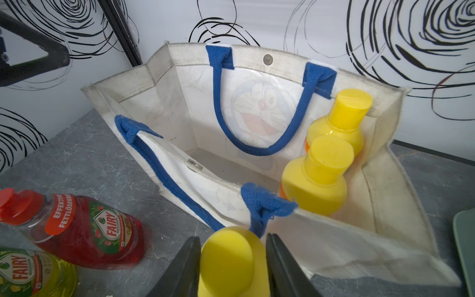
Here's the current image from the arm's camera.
Which direction of camera yaw, left or right, would bring the yellow squat bottle near [312, 184] closer to the middle of the image? right
Seen from the wrist camera, if the yellow squat bottle near [312, 184] were carried over to a box held by the gripper, which way would the yellow squat bottle near [312, 184] move, left or right? left
Which way, right or left, would I slide the gripper in a photo edit to move it away from the yellow cap near [353, 101]? left
Suppose the image is rotated 180 degrees. Which of the yellow cap near [353, 101] or the yellow squat bottle near [312, 184] would end up nearer the top edge? the yellow squat bottle
